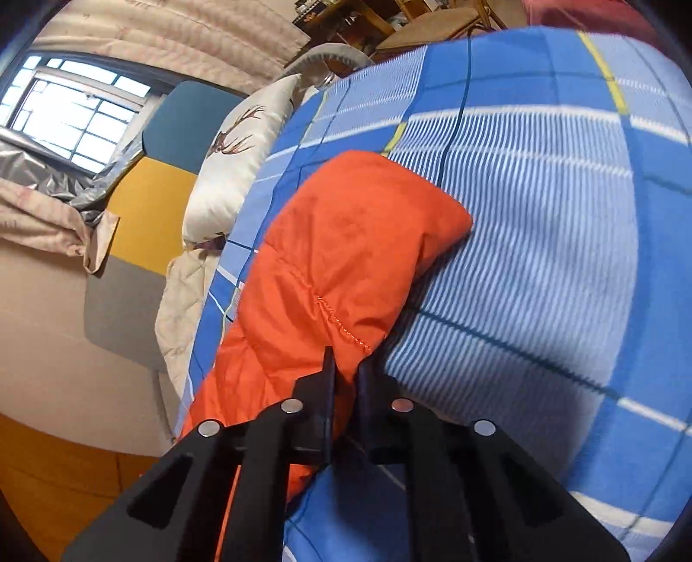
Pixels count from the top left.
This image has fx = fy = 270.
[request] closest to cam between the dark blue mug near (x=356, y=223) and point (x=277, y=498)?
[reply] There isn't a dark blue mug in this view.
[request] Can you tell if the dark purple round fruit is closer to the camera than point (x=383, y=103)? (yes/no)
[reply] I don't see a dark purple round fruit.
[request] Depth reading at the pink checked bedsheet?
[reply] There isn't a pink checked bedsheet in this view.
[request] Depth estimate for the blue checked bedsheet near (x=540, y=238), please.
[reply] Looks like 3.6 inches.
